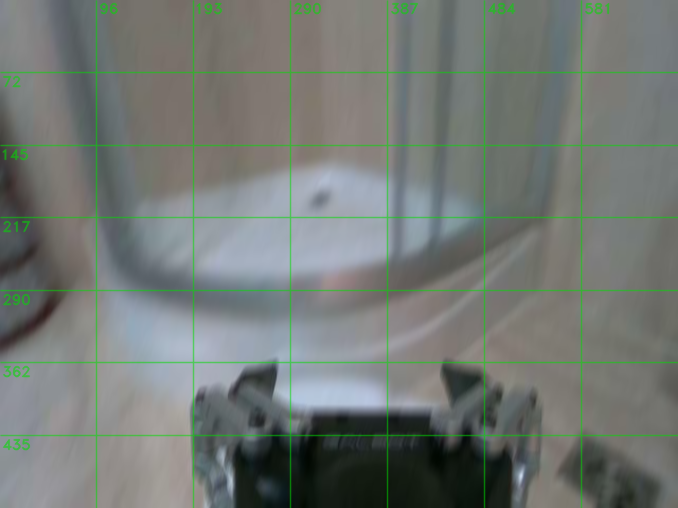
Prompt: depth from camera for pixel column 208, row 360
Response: approx. 514 millimeters

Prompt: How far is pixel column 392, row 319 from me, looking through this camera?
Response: approx. 504 millimeters

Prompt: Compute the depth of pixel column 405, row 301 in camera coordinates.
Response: approx. 507 millimeters

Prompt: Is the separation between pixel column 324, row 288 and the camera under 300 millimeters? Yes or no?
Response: no

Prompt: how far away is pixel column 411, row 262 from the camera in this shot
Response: approx. 508 millimeters

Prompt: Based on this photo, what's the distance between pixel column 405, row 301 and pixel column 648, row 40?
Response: approx. 478 millimeters

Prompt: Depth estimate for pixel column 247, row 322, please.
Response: approx. 491 millimeters

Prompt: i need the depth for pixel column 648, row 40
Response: approx. 526 millimeters

